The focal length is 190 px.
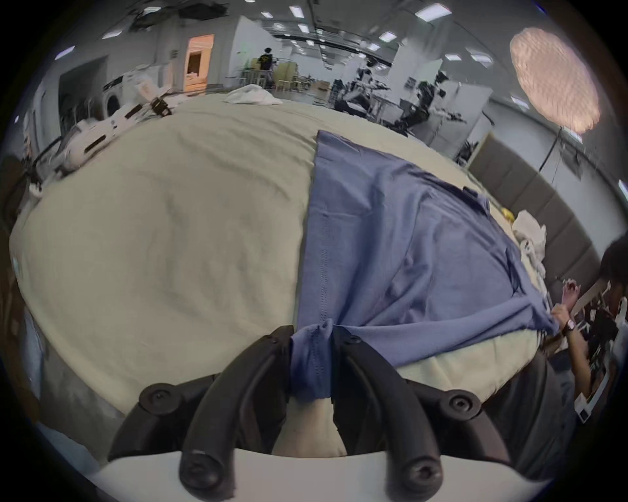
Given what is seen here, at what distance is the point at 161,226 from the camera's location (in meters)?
0.136

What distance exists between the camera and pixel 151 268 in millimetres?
114

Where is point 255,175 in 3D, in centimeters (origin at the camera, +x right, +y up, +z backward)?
(-7.4, 9.7, -21.4)

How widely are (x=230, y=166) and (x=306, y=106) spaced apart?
0.584 metres

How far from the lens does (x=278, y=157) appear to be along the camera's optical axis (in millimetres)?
256

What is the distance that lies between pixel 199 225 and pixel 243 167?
111 millimetres

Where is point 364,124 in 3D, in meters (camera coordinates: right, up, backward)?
(0.181, 0.465, -0.558)

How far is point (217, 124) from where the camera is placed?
0.315 meters

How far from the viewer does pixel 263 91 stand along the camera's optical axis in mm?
553

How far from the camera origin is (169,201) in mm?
156

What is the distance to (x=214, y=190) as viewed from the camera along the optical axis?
18.1 centimetres

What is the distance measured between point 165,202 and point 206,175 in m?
0.064

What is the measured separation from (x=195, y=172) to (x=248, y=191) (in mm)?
86

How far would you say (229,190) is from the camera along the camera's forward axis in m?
0.187

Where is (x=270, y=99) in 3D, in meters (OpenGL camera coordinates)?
(-0.175, 0.607, -0.559)

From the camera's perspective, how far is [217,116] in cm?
35.7

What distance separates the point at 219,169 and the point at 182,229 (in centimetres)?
10.7
